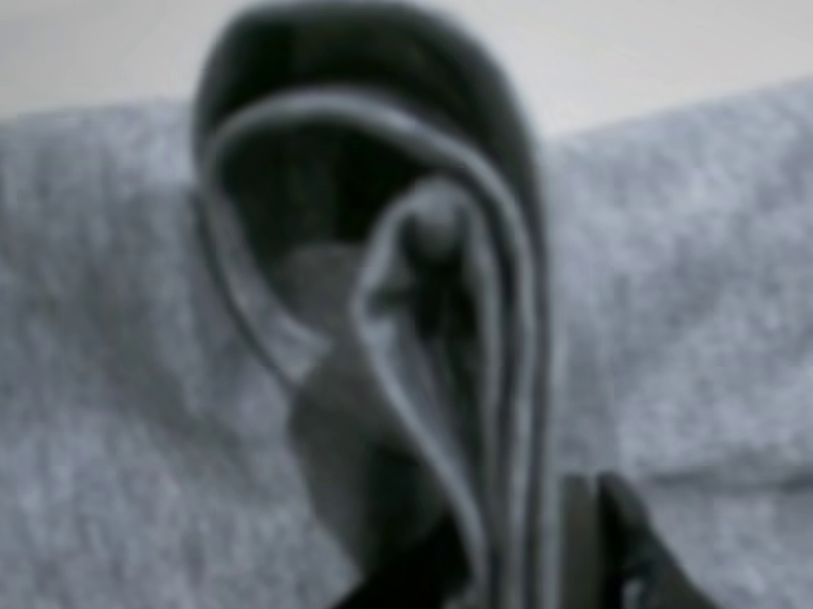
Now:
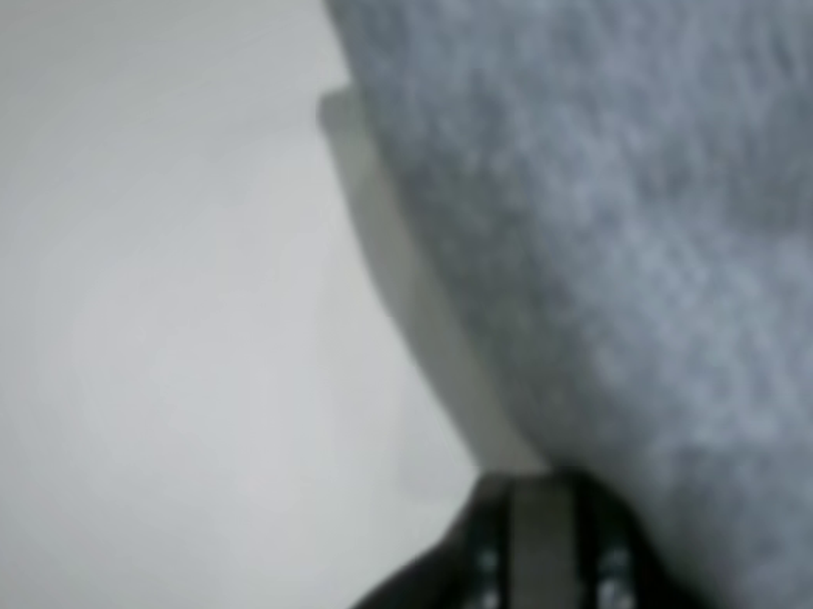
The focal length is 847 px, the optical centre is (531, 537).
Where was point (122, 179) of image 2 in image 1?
out of view
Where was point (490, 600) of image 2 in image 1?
on the gripper
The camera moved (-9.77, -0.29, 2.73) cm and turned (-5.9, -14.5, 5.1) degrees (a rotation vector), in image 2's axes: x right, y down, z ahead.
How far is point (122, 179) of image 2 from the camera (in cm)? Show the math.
In image 1: out of view, so can't triangulate
Depth ≈ 11.2 cm
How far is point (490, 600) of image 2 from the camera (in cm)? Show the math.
In image 1: it moves with the camera, so can't triangulate
Depth ≈ 9.6 cm
